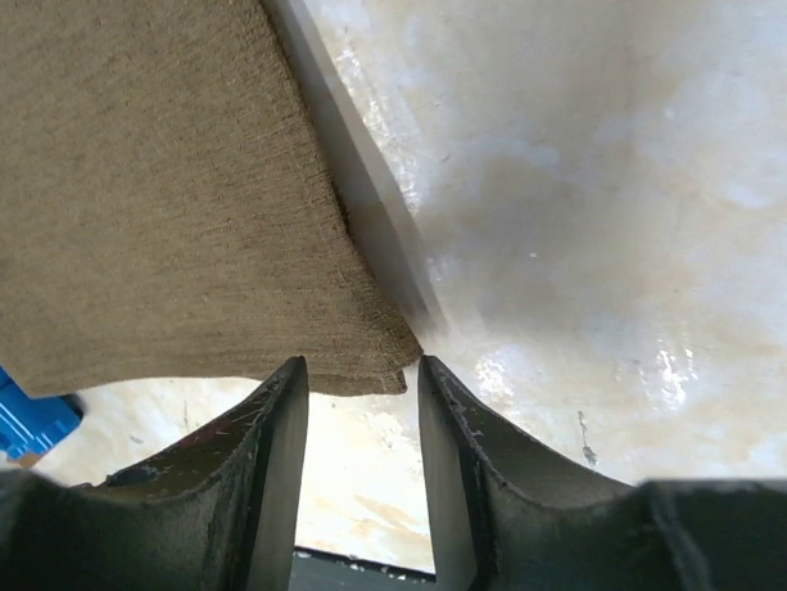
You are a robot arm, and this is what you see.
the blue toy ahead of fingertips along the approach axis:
5.9 centimetres
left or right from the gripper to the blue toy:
left
